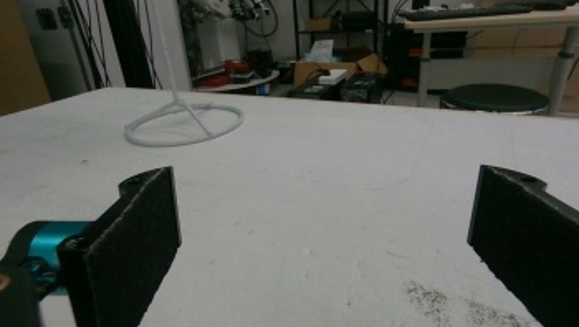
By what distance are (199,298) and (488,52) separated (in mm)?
2584

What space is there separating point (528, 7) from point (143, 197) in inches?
61.87

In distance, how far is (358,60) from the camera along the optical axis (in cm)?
267.8

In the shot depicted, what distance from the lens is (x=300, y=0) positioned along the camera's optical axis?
121.26 inches

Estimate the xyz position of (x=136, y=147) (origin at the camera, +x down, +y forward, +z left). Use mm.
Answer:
(-16, 374, 160)

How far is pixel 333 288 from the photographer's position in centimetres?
17.7

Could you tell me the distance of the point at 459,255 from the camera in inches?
7.53

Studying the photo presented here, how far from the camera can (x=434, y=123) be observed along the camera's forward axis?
0.371m

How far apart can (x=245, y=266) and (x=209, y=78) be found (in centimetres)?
249.1

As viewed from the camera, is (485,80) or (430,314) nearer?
(430,314)

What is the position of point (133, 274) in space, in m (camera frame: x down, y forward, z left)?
(0.023, 0.072, 0.032)

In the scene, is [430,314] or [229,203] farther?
[229,203]

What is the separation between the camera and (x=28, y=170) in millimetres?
341

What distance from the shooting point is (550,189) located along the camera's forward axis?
0.795ft

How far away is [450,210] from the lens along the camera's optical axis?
229 mm

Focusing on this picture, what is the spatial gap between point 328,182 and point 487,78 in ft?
5.669

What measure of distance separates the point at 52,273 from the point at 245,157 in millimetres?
265

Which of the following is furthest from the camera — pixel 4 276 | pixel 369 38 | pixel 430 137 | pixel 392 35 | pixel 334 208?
pixel 369 38

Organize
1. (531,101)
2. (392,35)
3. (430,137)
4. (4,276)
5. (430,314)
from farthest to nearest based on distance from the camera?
(392,35) > (531,101) > (430,137) > (430,314) > (4,276)

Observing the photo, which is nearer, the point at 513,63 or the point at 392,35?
the point at 513,63

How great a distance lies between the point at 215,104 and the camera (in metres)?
0.488

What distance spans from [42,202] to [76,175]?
4.5 cm

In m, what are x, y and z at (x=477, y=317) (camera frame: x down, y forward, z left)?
(0.067, 0.155, -0.082)
